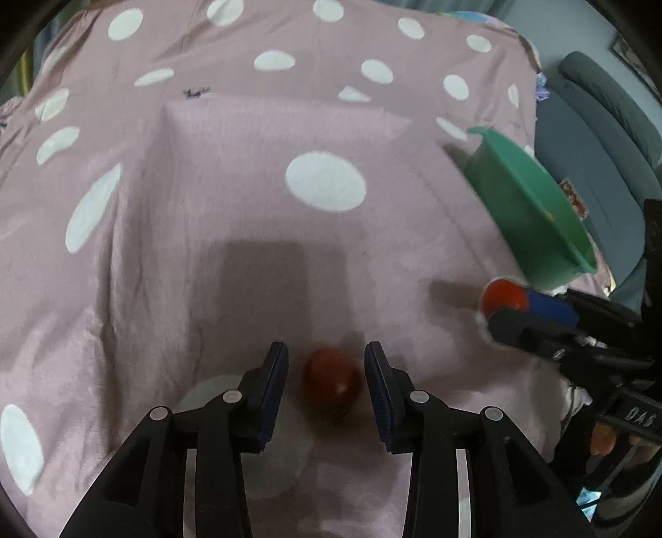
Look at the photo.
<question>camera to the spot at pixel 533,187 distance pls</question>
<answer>0.263 m</answer>
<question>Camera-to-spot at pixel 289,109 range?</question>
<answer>0.201 m</answer>
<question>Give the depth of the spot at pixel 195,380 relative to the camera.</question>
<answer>0.107 m</answer>
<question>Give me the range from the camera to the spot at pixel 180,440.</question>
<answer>0.061 m</answer>
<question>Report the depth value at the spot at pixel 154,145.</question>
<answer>0.137 m</answer>
